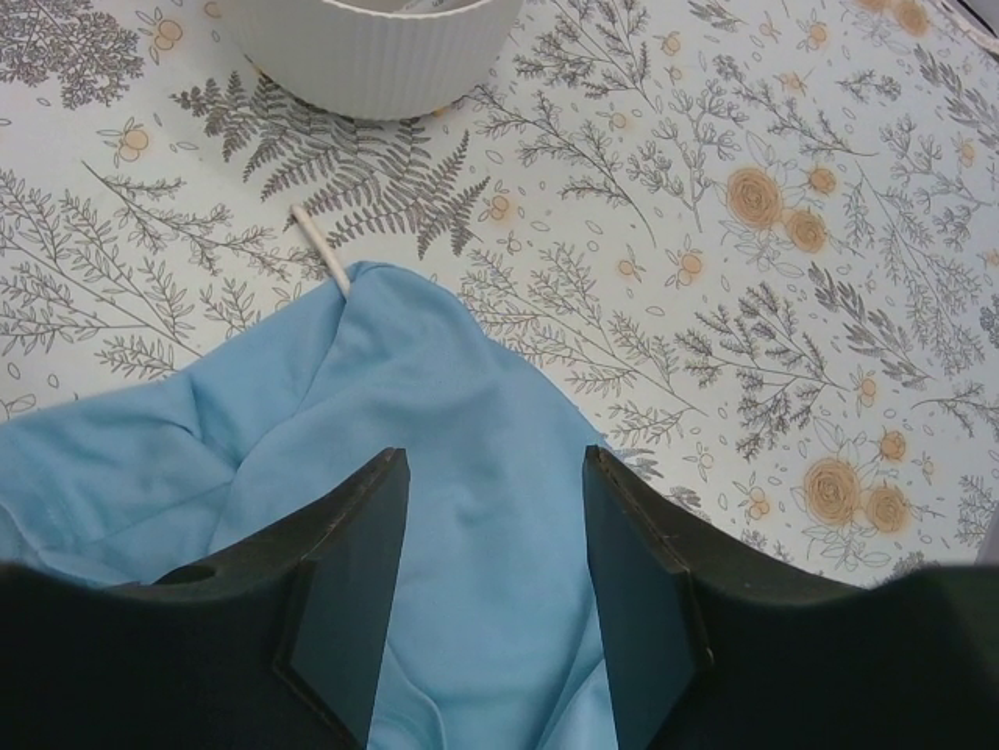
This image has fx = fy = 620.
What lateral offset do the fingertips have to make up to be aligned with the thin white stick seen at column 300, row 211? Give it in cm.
Left 9.6 cm

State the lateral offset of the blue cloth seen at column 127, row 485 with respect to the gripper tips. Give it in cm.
Left 15.4 cm

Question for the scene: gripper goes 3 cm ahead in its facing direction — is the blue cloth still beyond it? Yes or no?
Yes

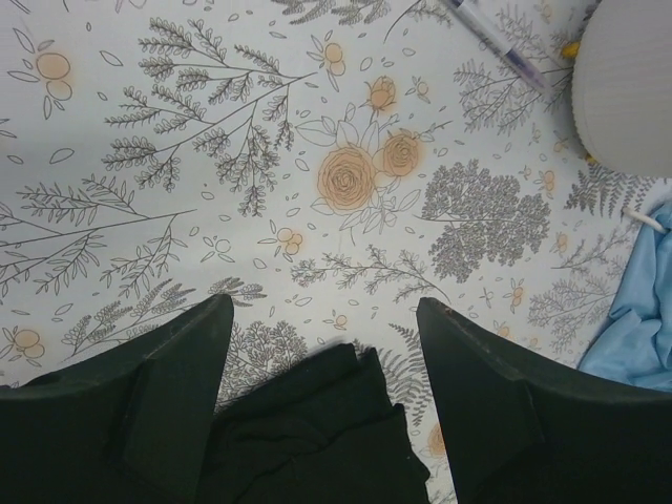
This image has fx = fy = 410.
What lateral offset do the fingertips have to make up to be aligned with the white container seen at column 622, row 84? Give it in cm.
Right 18.6 cm

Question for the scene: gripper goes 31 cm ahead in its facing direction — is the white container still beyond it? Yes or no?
No

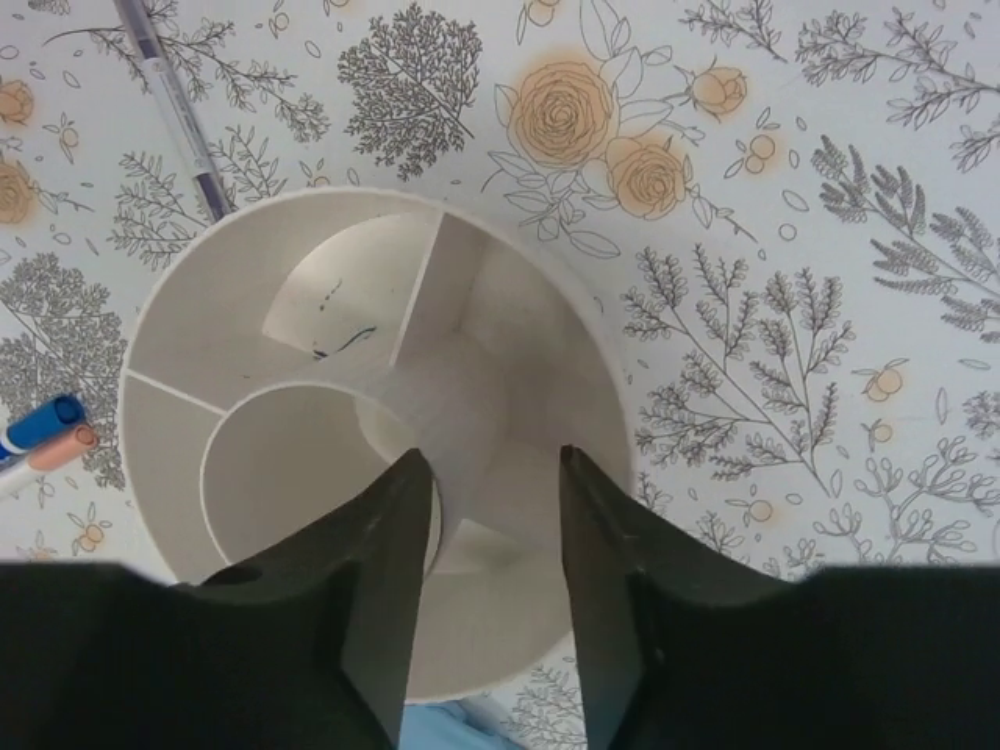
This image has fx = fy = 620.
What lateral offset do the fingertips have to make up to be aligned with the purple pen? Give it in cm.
Left 13.9 cm

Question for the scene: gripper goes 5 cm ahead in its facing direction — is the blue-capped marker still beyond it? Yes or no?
Yes

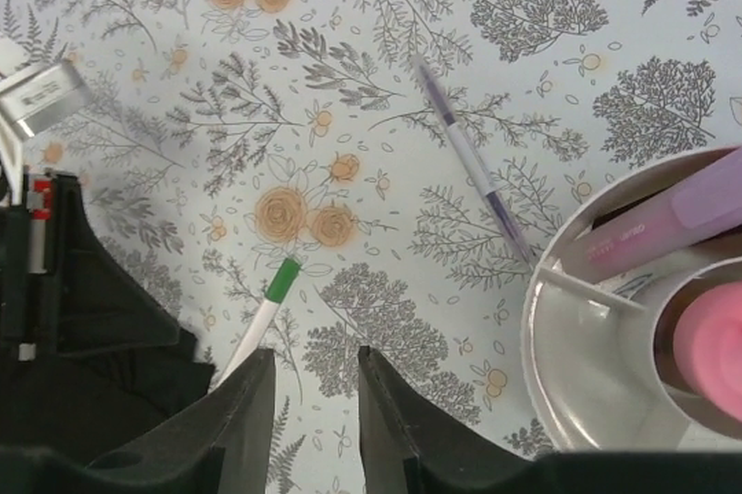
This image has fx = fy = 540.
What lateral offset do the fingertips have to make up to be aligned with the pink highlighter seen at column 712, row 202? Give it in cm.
Right 13.6 cm

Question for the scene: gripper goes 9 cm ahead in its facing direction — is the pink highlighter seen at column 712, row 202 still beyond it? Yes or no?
No

